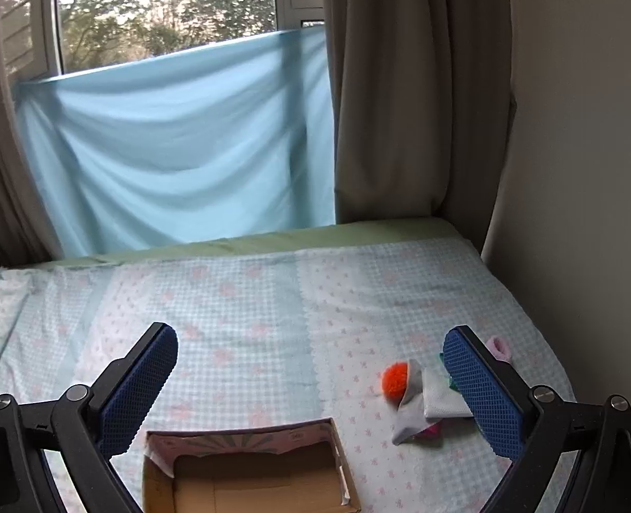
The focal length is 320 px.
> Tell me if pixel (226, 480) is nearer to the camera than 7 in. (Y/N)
N
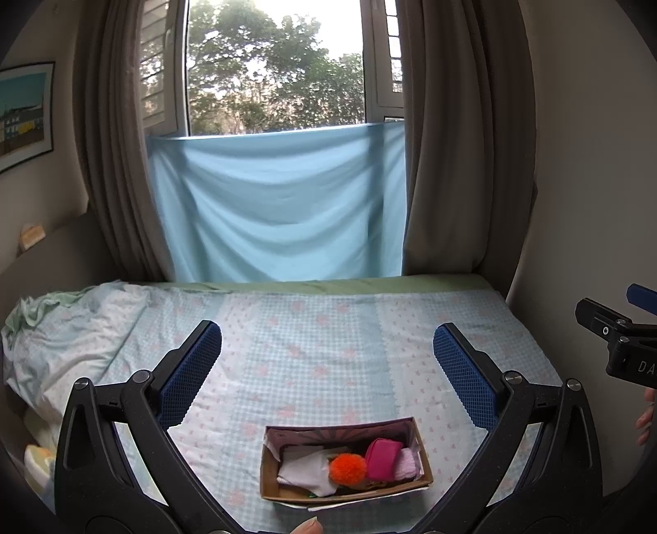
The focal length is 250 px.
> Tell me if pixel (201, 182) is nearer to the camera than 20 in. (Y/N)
N
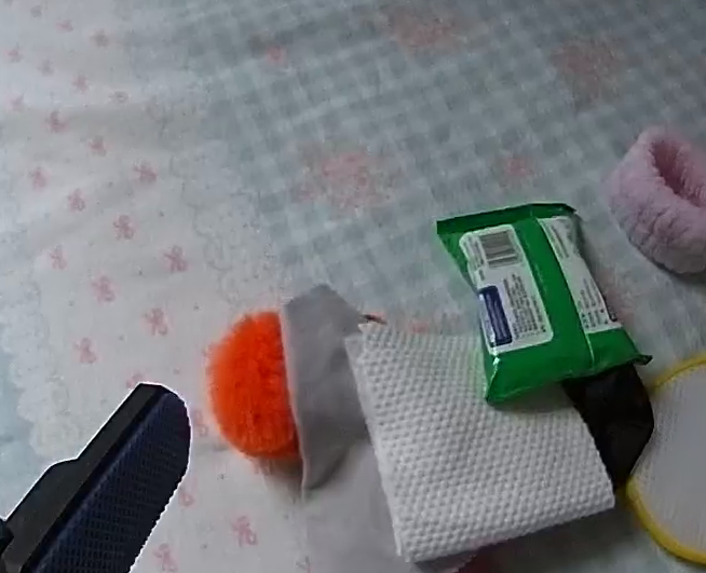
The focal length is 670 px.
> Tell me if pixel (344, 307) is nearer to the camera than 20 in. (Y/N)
Y
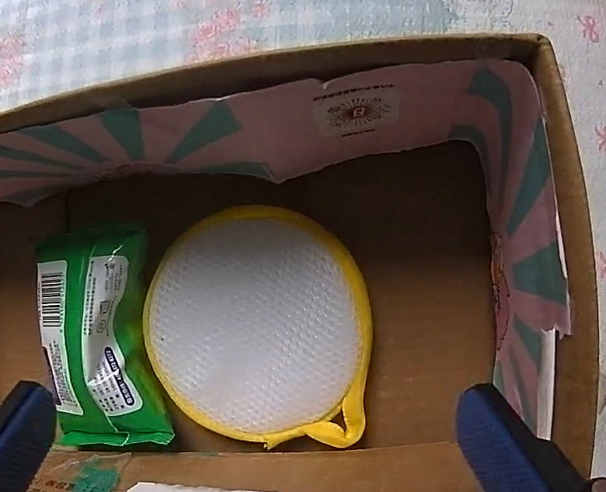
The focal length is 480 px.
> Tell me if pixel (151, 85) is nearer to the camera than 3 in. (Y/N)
N
